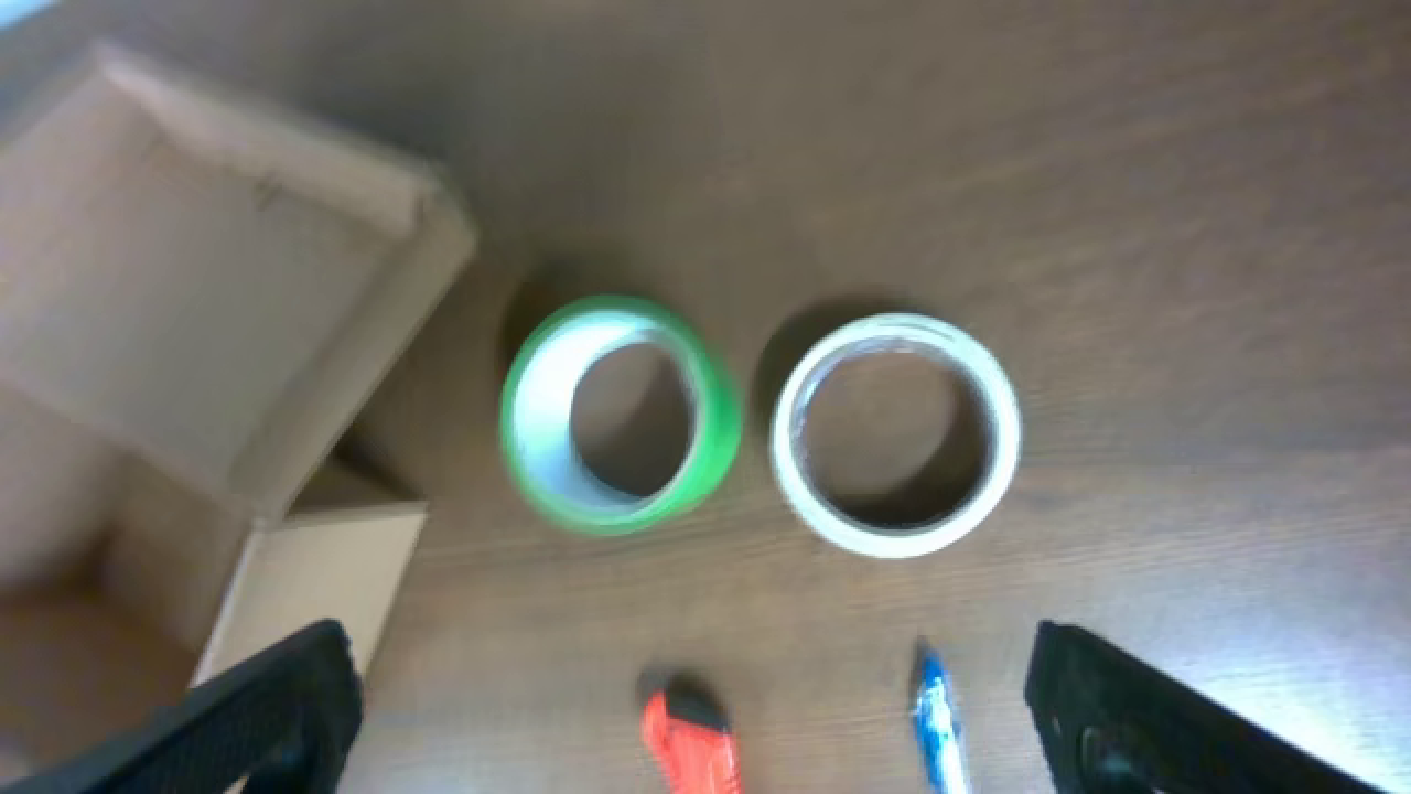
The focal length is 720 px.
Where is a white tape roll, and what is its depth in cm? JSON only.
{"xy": [918, 334], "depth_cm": 27.9}
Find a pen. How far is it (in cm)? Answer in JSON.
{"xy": [938, 724], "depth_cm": 28.4}
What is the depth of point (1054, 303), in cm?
28.8
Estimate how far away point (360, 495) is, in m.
0.33
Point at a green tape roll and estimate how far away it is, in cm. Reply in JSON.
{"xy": [605, 323], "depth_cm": 29.5}
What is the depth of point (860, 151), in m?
0.31
